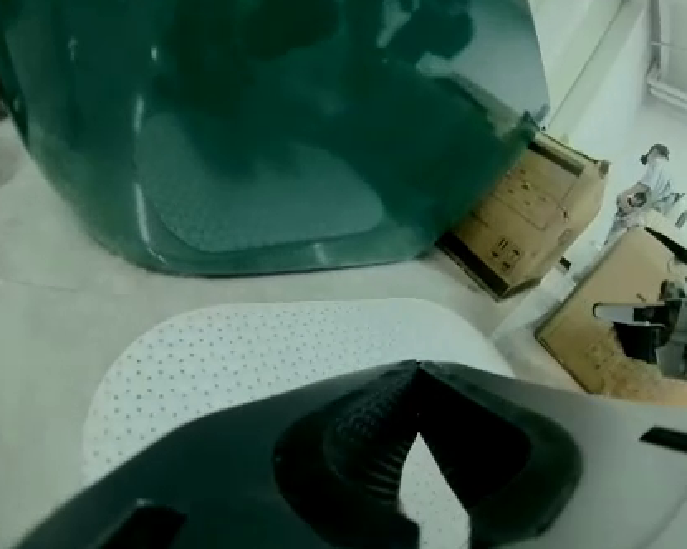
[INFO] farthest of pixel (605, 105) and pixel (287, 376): pixel (605, 105)
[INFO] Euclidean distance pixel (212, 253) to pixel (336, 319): 208 mm
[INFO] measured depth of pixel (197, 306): 331 mm
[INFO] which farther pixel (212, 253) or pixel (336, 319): pixel (336, 319)
